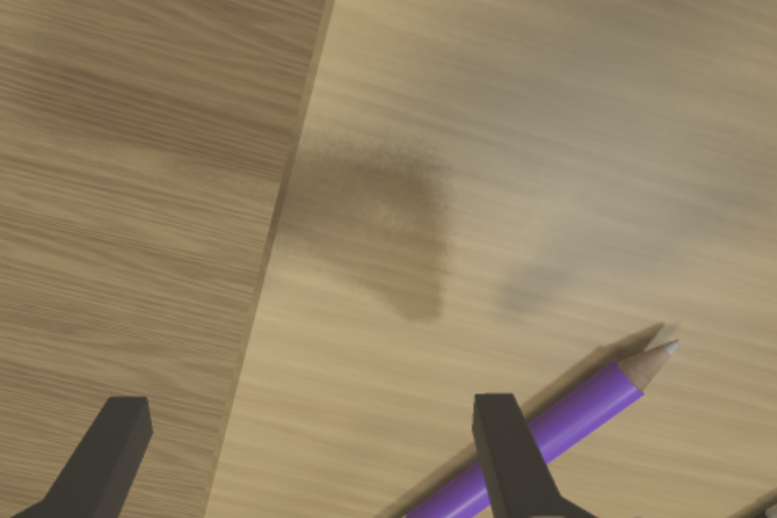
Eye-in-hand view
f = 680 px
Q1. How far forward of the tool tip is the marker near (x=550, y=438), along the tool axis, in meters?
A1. Roughly 0.021 m.

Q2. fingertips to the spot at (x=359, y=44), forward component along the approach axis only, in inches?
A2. Roughly 1.3 in.

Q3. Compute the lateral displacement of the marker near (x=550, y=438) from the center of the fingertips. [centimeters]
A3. Looks like 6.2 cm to the right.

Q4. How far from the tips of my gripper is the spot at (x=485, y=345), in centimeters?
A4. It measures 5.5 cm.

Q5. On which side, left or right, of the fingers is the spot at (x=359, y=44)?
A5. Hmm, right.

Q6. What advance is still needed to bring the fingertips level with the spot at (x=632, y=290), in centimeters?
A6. 3.2 cm in the pointing direction.

